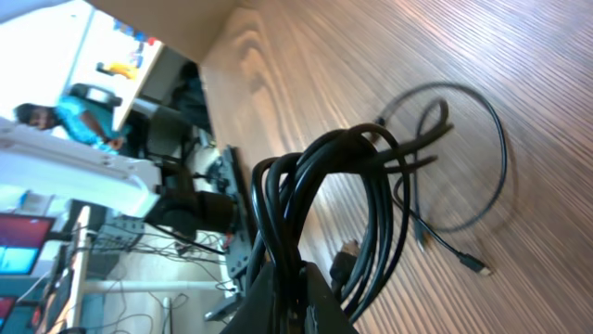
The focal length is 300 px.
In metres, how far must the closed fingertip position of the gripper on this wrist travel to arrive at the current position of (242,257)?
0.370

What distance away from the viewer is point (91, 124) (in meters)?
2.082

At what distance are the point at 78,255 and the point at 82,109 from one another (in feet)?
3.839

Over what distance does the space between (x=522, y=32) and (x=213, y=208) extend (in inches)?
16.61

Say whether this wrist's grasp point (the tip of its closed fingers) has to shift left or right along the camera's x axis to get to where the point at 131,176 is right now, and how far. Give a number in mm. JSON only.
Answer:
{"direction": "left", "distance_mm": 200}

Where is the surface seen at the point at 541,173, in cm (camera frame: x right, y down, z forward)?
(19.6, 0.6, 23.5)

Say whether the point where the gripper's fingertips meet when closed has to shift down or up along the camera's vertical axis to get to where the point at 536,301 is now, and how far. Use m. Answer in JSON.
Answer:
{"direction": "down", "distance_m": 0.064}

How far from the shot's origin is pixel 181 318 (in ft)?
6.807

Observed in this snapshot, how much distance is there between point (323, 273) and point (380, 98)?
0.224 m

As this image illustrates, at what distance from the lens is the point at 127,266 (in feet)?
9.924

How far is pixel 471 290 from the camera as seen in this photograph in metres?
0.251

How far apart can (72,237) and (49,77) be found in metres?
1.347

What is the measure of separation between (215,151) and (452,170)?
209.3 cm

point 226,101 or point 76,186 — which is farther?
point 226,101

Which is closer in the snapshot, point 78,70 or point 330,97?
point 330,97

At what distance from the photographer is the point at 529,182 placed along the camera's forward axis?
0.239 metres

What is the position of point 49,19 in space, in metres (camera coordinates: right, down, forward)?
(-1.541, -0.925, 1.880)

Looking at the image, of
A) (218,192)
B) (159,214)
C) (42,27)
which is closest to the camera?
(159,214)

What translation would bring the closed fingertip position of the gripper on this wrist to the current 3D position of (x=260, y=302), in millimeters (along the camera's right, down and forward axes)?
(-7, -5, -29)

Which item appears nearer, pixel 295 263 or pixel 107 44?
pixel 295 263

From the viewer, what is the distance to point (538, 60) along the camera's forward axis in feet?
0.836

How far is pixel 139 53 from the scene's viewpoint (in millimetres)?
1925

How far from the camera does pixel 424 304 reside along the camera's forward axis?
27.4 cm

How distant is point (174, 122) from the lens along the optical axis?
99.15 inches

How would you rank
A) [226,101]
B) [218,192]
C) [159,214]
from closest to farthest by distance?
[159,214]
[218,192]
[226,101]

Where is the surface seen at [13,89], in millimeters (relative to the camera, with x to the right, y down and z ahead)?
(-1969, -540, 2094)

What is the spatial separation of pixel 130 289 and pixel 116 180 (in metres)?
1.339
